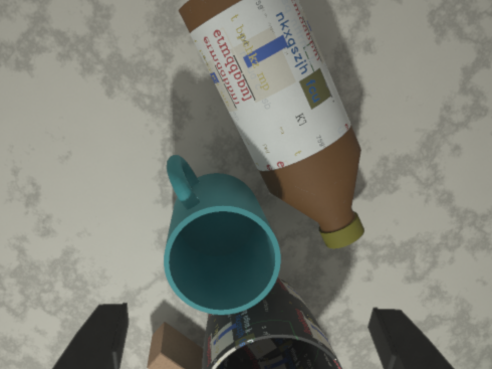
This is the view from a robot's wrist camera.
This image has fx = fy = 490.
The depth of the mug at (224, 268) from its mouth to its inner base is 0.088 m.
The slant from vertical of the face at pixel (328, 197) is 60°.
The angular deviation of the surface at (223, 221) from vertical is 90°.
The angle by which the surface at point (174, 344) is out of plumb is 0°.
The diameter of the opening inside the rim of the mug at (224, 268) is 0.064 m.
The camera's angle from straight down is 15°.
